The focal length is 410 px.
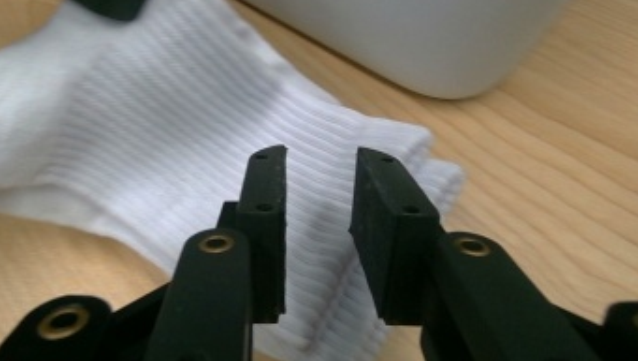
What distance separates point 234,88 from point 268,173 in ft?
0.169

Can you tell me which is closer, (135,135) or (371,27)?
(135,135)

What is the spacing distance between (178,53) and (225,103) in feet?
0.068

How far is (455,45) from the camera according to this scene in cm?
14.2

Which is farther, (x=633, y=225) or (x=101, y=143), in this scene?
(x=633, y=225)

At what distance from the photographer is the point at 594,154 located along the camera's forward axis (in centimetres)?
16.0

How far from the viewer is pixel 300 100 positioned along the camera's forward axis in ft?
0.441

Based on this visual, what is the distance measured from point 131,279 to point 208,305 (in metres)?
0.092

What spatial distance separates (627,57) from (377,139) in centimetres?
13.3

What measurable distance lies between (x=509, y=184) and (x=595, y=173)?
3.2cm

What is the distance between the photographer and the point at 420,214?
7.4 cm

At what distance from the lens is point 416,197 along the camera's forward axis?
0.080 m

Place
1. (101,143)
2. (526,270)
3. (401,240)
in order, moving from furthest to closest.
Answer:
(526,270) > (101,143) > (401,240)

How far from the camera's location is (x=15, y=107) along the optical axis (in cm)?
10.2

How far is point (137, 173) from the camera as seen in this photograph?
0.374 ft

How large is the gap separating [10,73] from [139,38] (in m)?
0.034

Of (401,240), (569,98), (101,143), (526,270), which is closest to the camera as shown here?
(401,240)

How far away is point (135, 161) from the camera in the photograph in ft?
0.392

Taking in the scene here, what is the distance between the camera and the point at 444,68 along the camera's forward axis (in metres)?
0.151

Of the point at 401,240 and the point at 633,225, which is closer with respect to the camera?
the point at 401,240

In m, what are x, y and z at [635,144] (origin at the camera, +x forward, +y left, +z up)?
(0.162, -0.119, 0.014)

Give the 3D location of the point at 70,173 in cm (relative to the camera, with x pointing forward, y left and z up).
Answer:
(10.9, 7.0, 0.2)

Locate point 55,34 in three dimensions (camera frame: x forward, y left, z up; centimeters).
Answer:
(11.2, 7.8, 4.3)
